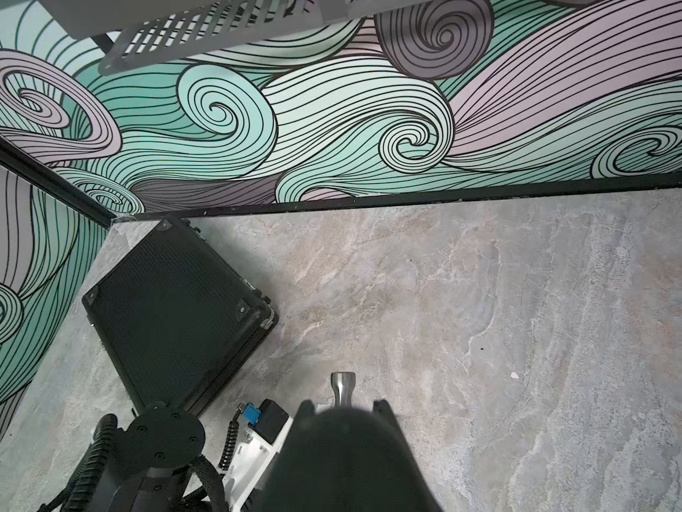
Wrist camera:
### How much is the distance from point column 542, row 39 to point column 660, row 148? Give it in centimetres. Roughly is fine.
27 centimetres

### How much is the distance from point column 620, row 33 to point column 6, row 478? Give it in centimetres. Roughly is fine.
100 centimetres

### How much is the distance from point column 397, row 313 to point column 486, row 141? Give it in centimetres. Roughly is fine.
28 centimetres

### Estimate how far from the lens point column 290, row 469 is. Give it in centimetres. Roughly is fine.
7 centimetres

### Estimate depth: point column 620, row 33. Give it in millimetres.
310 millimetres

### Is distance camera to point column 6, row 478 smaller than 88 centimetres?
yes

